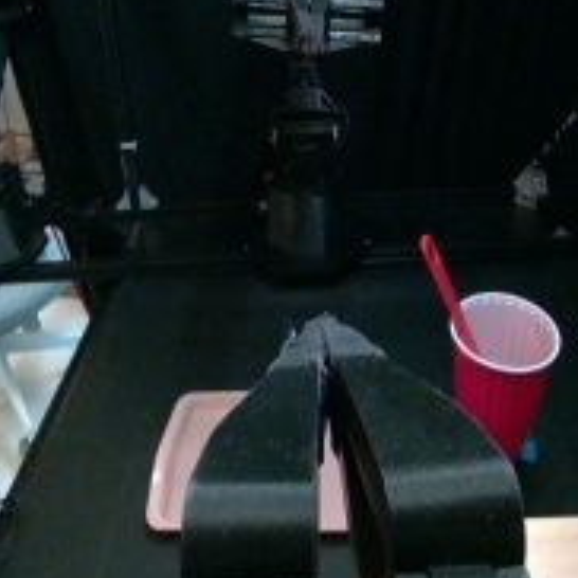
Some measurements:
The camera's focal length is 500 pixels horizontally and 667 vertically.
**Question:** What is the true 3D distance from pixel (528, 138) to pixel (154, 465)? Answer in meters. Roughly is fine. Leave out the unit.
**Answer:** 0.78

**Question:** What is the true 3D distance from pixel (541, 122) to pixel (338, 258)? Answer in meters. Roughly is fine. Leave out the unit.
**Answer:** 0.45

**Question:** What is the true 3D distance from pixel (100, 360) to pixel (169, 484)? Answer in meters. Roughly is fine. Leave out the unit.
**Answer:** 0.24

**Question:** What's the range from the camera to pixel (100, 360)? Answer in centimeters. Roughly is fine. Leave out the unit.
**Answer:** 70

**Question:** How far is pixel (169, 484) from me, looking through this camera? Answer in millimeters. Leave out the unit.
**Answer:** 518

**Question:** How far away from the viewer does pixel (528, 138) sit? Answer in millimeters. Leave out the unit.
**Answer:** 916

